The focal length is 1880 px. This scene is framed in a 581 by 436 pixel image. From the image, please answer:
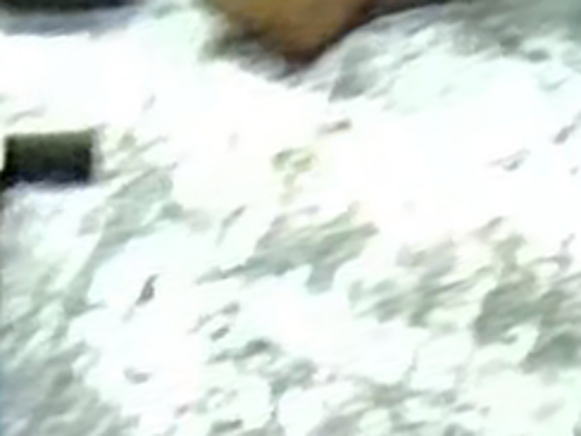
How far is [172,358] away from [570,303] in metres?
0.17

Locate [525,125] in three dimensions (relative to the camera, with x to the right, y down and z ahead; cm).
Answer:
(11.2, -4.4, 89.7)

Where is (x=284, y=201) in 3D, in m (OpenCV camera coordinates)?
(-0.003, -0.008, 0.858)

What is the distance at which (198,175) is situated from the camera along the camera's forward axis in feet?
2.85

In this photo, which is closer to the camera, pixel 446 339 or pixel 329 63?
pixel 446 339

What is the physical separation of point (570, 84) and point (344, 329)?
205 millimetres

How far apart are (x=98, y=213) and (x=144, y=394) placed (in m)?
0.11

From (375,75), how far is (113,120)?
0.13m

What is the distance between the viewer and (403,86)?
918mm

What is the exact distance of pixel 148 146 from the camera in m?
0.89

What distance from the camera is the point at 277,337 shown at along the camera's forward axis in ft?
2.60

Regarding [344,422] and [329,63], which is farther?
[329,63]

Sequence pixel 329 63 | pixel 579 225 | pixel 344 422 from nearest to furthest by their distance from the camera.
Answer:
1. pixel 344 422
2. pixel 579 225
3. pixel 329 63

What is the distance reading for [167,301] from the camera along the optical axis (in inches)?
31.82

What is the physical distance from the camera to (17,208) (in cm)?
84.3

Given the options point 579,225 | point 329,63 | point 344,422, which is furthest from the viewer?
point 329,63

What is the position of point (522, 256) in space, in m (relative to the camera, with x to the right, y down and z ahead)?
(0.103, 0.017, 0.833)

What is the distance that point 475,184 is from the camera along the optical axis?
86.8 centimetres

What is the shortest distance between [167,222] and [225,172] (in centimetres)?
4.3

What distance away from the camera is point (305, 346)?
0.79 metres

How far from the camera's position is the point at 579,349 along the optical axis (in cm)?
78.8

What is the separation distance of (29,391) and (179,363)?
0.06 metres
